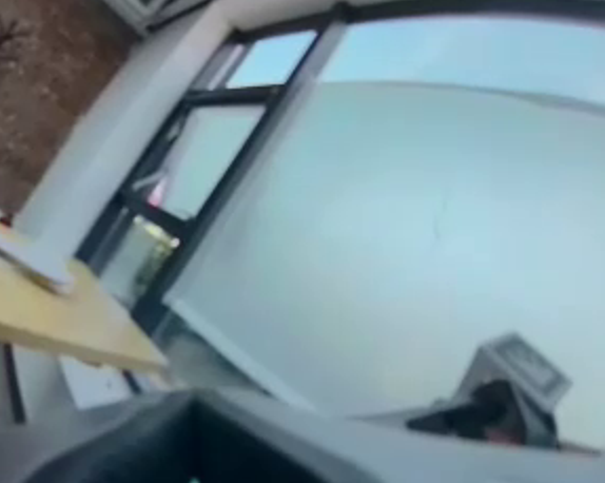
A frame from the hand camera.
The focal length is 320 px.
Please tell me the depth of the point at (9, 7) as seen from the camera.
1502 mm
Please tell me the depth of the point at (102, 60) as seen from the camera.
2327 mm
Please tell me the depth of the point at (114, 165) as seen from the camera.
1750 mm
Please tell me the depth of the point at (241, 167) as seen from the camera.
1380 mm
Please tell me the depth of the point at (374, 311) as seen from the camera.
1001 mm
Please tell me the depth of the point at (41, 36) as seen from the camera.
1811 mm
